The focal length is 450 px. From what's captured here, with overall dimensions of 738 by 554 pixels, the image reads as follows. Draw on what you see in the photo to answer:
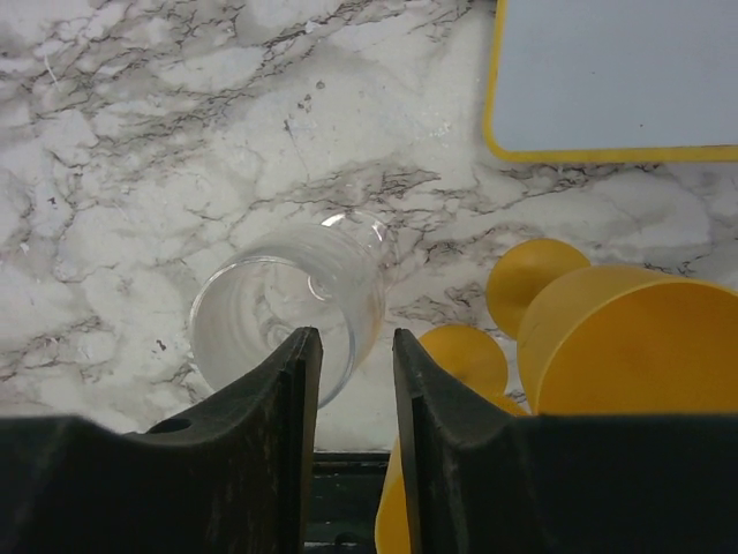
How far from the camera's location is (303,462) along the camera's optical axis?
0.366 feet

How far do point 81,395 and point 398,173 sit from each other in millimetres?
318

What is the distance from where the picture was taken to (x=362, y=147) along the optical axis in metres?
0.31

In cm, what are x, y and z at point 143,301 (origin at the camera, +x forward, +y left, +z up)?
(35.0, 17.9, -1.7)

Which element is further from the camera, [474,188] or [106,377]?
[106,377]

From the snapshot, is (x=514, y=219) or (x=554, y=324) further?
(x=514, y=219)

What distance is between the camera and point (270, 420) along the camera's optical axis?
0.08 m

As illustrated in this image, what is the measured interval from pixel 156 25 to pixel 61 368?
279 mm

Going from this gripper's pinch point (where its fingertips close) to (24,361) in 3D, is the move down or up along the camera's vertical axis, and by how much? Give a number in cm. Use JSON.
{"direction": "down", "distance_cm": 4.9}

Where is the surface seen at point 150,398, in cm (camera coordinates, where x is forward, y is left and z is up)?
(36.7, 18.2, -9.7)

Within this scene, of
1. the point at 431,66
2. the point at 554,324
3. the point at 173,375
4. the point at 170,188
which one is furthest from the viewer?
the point at 173,375

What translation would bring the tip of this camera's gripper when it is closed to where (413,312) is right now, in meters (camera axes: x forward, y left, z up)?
(0.179, -0.035, -0.004)

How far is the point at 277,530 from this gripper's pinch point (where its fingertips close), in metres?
0.07

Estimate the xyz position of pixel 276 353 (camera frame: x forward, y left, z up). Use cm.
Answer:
(11.7, 2.5, -1.9)

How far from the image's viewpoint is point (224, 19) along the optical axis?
0.30m

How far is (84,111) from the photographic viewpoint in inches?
12.85

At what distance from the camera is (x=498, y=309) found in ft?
1.05

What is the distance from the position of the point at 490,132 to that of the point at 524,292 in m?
0.11

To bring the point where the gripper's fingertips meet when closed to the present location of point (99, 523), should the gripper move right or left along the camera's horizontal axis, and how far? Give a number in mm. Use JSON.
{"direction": "left", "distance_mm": 17}

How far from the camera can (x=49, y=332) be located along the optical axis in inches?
14.39

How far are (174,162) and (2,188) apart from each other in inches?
5.69

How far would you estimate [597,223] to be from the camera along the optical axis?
30.2cm

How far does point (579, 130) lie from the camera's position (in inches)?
8.68

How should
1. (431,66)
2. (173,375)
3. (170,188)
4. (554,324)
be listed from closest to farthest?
(554,324)
(431,66)
(170,188)
(173,375)

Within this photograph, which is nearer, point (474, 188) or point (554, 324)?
point (554, 324)

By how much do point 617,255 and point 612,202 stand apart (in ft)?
0.12

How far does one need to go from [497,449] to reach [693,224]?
13.10 inches
